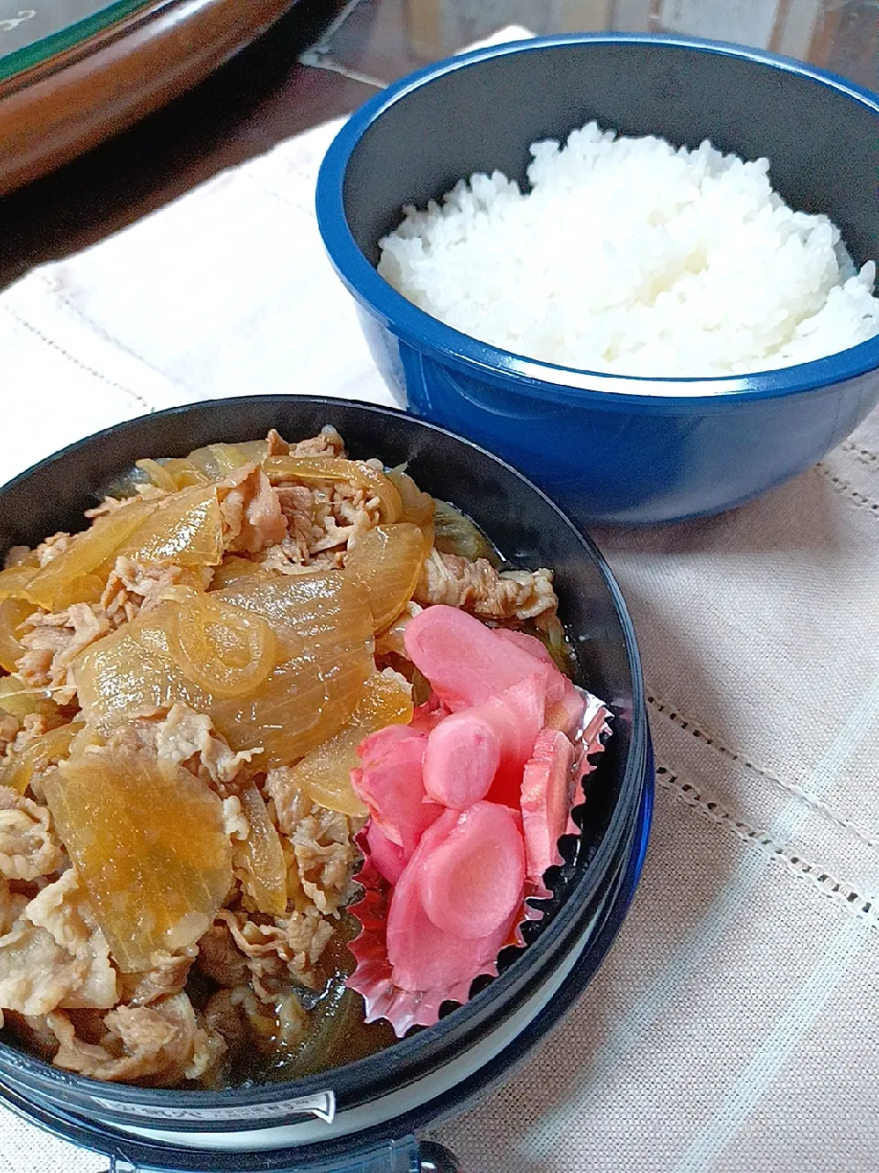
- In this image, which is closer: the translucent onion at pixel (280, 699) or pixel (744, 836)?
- The translucent onion at pixel (280, 699).
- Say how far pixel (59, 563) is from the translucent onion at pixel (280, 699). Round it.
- 0.06 m.
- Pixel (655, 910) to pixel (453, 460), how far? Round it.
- 0.11 m.
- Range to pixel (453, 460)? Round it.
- 0.34 m.
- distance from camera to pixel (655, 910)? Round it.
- 0.32 m.
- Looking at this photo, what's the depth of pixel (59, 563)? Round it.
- 0.31 m.
